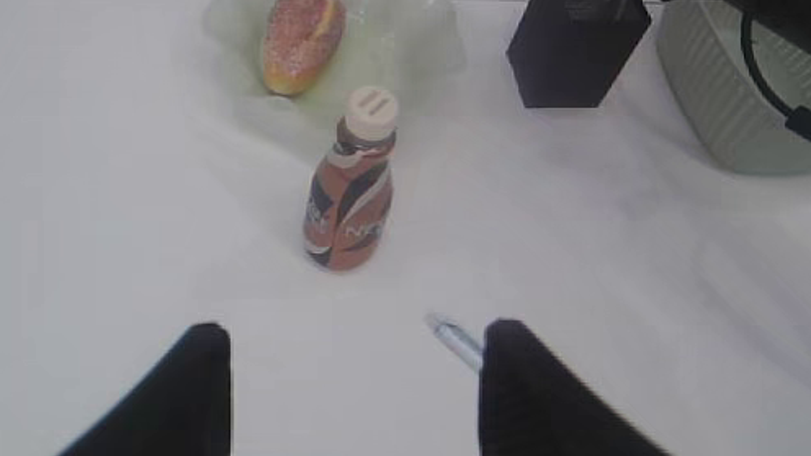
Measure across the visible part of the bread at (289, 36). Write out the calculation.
Real size ≈ 5.9 cm
Edge pixels: (266, 25), (331, 57)
Size in pixels = √((331 - 266)² + (57 - 25)²) = 72 px
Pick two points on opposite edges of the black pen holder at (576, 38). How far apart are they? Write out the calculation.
Real size ≈ 9.3 cm
Edge pixels: (524, 16), (626, 62)
Size in pixels = √((626 - 524)² + (62 - 16)²) = 112 px
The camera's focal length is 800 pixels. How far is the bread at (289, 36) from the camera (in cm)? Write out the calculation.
Depth = focal length × real size / size in pixels = 800 × 5.9 / 72 = 65.6 cm
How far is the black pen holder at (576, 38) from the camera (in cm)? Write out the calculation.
Depth = focal length × real size / size in pixels = 800 × 9.3 / 112 = 66.4 cm
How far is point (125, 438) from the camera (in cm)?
8.5
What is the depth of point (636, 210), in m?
0.667
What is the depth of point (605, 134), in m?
0.711
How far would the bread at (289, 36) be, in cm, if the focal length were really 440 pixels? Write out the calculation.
Depth = focal length × real size / size in pixels = 440 × 5.9 / 72 = 36.1 cm
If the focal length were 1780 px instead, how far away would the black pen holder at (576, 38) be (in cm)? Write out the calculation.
Depth = focal length × real size / size in pixels = 1780 × 9.3 / 112 = 147.8 cm
